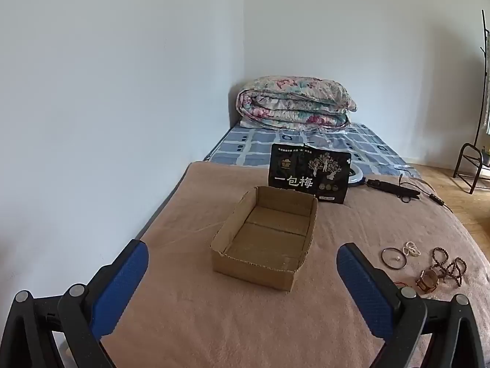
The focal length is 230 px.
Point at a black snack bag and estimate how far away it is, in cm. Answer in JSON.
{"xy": [318, 172], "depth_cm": 62.3}
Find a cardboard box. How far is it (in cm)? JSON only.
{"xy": [263, 244], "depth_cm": 48.2}
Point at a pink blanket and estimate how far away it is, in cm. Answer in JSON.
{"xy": [189, 320], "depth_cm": 31.8}
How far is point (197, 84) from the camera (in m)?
0.80
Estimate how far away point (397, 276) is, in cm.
36.6
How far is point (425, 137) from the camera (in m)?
1.60
